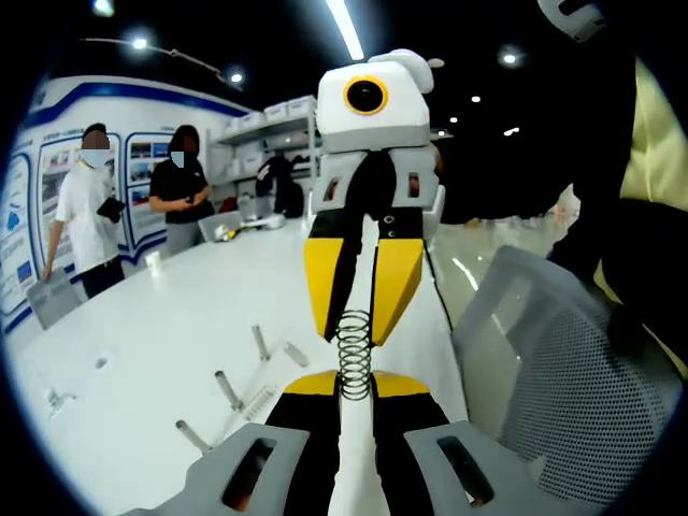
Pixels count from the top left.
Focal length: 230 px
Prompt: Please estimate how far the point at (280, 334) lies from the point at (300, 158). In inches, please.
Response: about 93.4 in

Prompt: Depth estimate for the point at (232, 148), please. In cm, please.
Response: about 264.5 cm

